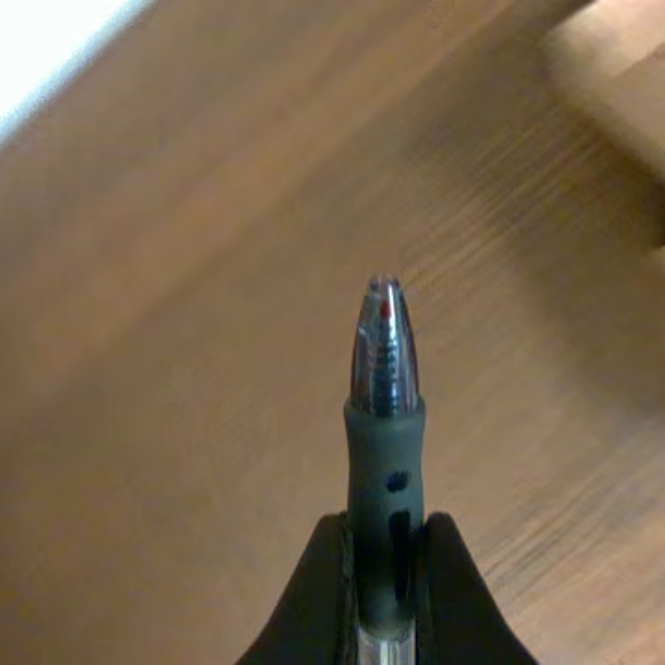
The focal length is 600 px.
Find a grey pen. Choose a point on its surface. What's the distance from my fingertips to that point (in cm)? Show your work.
Where the fingertips would meet: at (391, 546), depth ≈ 9.5 cm
Grey pen: at (385, 405), depth ≈ 8.3 cm
Ahead = object depth − fingertip depth = 8.3 − 9.5 = -1.2 cm
Right of the fingertips ≈ -0.1 cm
Down from the fingertips ≈ -2.4 cm
Total distance = √(ahead² + right² + down²) = √((-1.2)² + (-0.1)² + (-2.4)²) = 2.7 cm
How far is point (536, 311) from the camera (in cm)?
34.9
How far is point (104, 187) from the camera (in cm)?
37.9
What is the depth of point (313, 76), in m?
0.362
